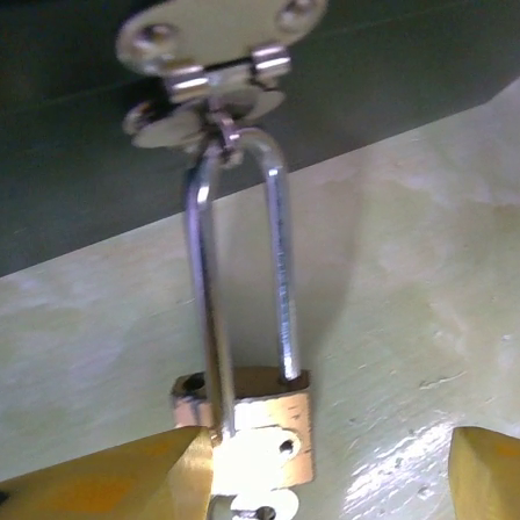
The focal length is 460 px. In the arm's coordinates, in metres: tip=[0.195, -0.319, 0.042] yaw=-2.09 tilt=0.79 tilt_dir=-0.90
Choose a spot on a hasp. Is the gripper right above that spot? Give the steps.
Hasp: pixel (214, 51)
Going straight down, the gripper lands at: (316, 417)
Offset right in the image: about -0.031 m
Offset up in the image: about 0.050 m
Image right, in the arm's axes = (cos(yaw), sin(yaw)) = (cos(-2.09), sin(-2.09)) = (-0.496, -0.868)
Image up, in the arm's axes = (-sin(yaw), cos(yaw)) = (0.868, -0.496)
Move = offset right * image right + offset up * image up = -0.031 * (-0.496, -0.868) + 0.050 * (0.868, -0.496) = (0.059, 0.002) m
Target = tip + move = (0.195, -0.319) + (0.059, 0.002) = (0.254, -0.317) m
Length of the move = sqrt(0.059^2 + 0.002^2) = 0.059 m
Lined up (within 0.02 m)? 0.059 >= 0.02, so no
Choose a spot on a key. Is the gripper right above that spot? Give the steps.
Key: pixel (258, 512)
Going straight down, the gripper lands at: (316, 417)
Offset right in the image: about -0.010 m
Offset up in the image: about -0.023 m
Image right, in the arm's axes = (cos(yaw), sin(yaw)) = (cos(-2.09), sin(-2.09)) = (-0.496, -0.868)
Image up, in the arm's axes = (-sin(yaw), cos(yaw)) = (0.868, -0.496)
Move = offset right * image right + offset up * image up = -0.010 * (-0.496, -0.868) + (-0.023) * (0.868, -0.496) = (-0.015, 0.020) m
Target = tip + move = (0.195, -0.319) + (-0.015, 0.020) = (0.180, -0.299) m
Length of the move = sqrt((-0.015)^2 + 0.020^2) = 0.025 m
Lined up (within 0.02 m)? 0.025 >= 0.02, so no
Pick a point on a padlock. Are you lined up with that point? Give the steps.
Padlock: pixel (258, 435)
Going straight down, the gripper lands at: (316, 417)
Offset right in the image: about -0.013 m
Offset up in the image: about -0.004 m
Image right, in the arm's axes = (cos(yaw), sin(yaw)) = (cos(-2.09), sin(-2.09)) = (-0.496, -0.868)
Image up, in the arm's axes = (-sin(yaw), cos(yaw)) = (0.868, -0.496)
Move = offset right * image right + offset up * image up = -0.013 * (-0.496, -0.868) + (-0.004) * (0.868, -0.496) = (0.003, 0.013) m
Target = tip + move = (0.195, -0.319) + (0.003, 0.013) = (0.198, -0.306) m
Length of the move = sqrt(0.003^2 + 0.013^2) = 0.013 m
Lined up (within 0.02 m)? 0.013 < 0.02, so yes
